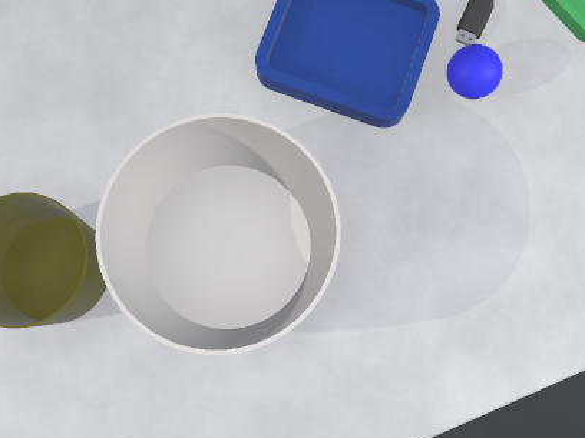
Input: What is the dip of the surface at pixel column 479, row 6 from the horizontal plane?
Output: 1 degree
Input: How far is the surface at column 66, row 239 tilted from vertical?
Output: 90 degrees
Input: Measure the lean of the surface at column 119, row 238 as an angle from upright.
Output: 9 degrees
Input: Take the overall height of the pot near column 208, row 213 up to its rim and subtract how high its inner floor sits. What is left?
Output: 2.9 in
